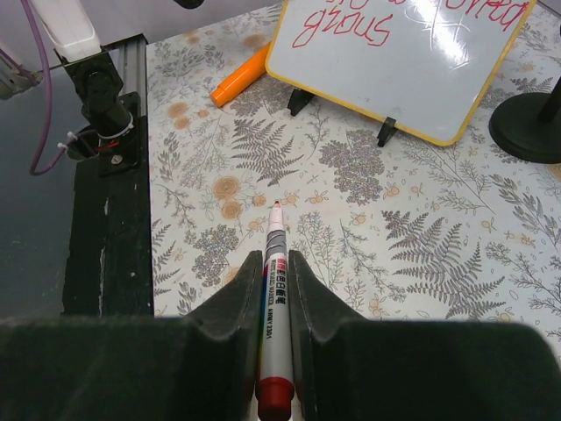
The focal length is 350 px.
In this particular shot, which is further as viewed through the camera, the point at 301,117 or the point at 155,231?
the point at 301,117

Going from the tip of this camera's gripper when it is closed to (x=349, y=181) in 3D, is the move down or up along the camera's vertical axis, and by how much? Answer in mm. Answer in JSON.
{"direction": "up", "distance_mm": 62}

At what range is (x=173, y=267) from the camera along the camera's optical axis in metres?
0.434

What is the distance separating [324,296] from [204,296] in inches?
13.15

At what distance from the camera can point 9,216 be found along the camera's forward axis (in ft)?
1.779

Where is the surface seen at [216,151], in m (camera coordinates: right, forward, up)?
(-0.100, 0.532, 0.097)

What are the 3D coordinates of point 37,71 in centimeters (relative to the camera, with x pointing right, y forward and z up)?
(-55.1, 77.0, 32.3)

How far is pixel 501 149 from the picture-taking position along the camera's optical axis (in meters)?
0.439

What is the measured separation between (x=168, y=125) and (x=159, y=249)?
0.790 ft

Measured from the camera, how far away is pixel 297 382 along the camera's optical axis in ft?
0.268

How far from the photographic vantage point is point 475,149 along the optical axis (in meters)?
0.446

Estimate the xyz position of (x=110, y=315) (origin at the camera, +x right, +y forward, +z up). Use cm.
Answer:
(-20.6, 41.5, -12.2)

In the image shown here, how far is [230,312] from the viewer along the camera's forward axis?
0.273 feet

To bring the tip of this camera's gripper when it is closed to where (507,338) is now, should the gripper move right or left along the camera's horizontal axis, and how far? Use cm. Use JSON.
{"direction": "right", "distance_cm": 2.3}

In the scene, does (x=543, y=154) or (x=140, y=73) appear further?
(x=140, y=73)

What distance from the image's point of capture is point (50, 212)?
0.528 metres

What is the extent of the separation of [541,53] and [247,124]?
462 mm

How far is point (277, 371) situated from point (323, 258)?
1.058ft

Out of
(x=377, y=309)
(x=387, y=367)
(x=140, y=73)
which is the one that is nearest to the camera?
(x=387, y=367)

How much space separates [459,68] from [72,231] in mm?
573

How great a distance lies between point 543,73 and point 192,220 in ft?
1.795

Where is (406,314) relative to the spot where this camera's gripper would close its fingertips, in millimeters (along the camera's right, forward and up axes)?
(130, 203, -84)

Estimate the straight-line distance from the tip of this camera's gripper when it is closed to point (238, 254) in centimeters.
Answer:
28.4

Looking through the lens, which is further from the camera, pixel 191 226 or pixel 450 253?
pixel 191 226

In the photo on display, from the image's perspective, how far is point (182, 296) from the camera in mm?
410

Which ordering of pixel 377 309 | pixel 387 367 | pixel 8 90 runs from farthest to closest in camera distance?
pixel 8 90 → pixel 377 309 → pixel 387 367

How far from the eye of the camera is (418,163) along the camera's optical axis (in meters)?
0.451
